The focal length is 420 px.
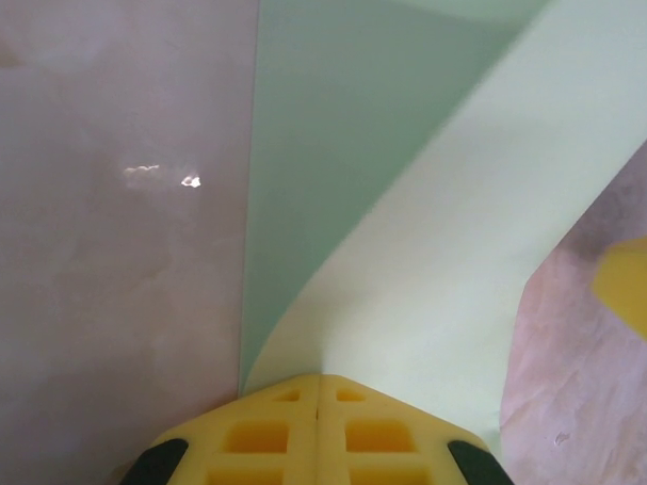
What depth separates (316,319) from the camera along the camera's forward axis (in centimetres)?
8.7

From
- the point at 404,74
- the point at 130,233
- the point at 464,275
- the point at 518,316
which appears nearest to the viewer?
the point at 130,233

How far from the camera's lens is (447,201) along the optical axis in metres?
0.10

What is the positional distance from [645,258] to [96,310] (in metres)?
0.11

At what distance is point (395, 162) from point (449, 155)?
0.02 metres

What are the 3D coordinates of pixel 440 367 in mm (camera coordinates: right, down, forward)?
(33, 35, 117)

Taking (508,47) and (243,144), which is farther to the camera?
(508,47)

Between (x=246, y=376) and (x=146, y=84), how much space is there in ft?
0.18

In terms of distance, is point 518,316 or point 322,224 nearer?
point 322,224

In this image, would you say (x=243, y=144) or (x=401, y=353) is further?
(x=401, y=353)

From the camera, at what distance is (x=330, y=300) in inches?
3.48

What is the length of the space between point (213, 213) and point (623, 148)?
6.29 inches

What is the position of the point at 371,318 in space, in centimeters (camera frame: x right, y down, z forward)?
(1.1, 1.7, 9.7)

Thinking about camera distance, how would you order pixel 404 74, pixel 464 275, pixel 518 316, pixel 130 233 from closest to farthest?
pixel 130 233 → pixel 404 74 → pixel 464 275 → pixel 518 316

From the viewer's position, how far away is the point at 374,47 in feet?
0.27

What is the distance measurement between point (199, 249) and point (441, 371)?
0.261 feet

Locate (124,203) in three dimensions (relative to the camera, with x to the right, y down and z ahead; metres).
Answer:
(-0.030, -0.006, 0.063)

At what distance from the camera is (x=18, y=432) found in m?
0.06

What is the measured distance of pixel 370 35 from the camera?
0.265 ft

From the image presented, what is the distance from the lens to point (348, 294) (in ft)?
0.30

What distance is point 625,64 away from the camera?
143 mm

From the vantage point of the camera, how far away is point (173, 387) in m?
0.07

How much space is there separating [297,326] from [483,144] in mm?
66
